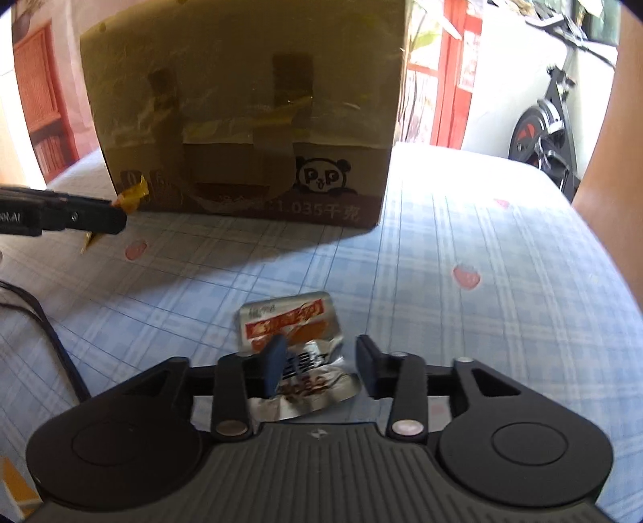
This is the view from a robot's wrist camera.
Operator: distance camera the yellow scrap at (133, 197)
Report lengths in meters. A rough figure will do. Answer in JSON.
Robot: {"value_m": 0.17}
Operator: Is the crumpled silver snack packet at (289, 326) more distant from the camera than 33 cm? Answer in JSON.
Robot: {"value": false}
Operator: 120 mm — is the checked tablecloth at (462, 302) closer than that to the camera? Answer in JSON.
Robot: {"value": false}
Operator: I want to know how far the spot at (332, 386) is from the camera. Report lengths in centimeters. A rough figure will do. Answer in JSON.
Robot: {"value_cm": 13}
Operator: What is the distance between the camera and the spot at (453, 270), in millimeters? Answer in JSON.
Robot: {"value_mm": 225}
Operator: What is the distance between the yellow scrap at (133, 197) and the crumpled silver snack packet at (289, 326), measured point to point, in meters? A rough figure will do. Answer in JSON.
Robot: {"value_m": 0.13}
